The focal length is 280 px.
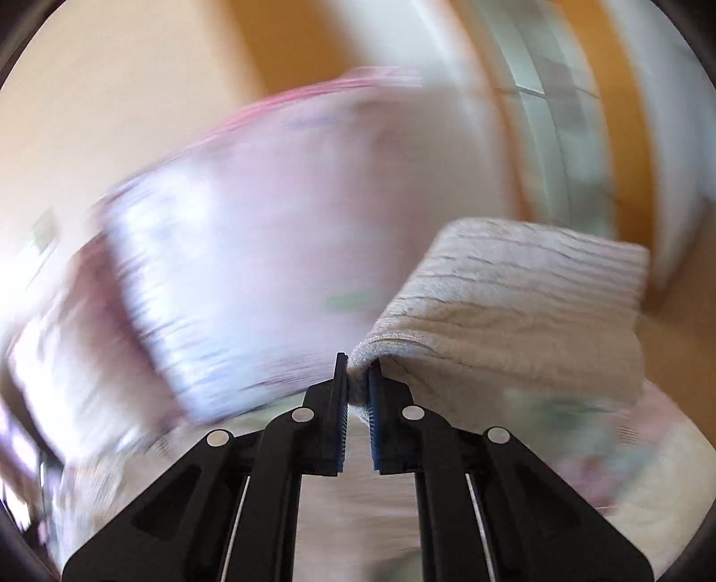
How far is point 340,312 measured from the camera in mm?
321

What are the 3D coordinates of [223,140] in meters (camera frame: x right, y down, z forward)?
(-0.165, -0.187, 0.272)

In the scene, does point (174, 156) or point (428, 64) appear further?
point (428, 64)

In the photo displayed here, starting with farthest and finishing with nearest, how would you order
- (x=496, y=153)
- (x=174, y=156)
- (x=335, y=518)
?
(x=496, y=153) > (x=174, y=156) > (x=335, y=518)

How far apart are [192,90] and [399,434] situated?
504 mm

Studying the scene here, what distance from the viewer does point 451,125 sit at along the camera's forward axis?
380 mm

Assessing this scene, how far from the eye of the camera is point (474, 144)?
1.333 feet

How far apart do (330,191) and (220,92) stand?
26.7cm

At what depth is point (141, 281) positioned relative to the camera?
12.15 inches

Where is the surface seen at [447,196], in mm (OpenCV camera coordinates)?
(132, -142, 374)

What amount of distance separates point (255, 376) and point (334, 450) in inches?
12.68

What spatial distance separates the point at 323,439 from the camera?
0.222ft

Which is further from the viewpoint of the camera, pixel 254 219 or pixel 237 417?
pixel 237 417

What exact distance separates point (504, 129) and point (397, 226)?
1.289 feet

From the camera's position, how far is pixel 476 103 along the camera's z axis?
1.324 ft

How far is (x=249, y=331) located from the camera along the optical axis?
1.043 feet

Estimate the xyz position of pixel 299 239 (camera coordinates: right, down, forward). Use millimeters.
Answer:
(-64, -59, 294)

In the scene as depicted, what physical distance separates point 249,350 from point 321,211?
0.194 metres

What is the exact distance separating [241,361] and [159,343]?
0.143 m

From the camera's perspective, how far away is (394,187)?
0.322m

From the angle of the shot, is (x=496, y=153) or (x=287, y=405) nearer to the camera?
(x=287, y=405)

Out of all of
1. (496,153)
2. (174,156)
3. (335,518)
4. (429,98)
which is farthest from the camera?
(496,153)

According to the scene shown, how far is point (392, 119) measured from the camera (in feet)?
1.060
